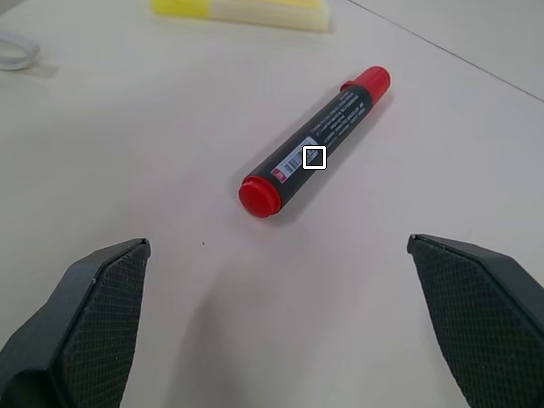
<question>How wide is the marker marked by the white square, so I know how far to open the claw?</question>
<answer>About 0.018 m</answer>
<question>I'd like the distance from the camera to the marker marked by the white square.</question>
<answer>About 0.163 m</answer>
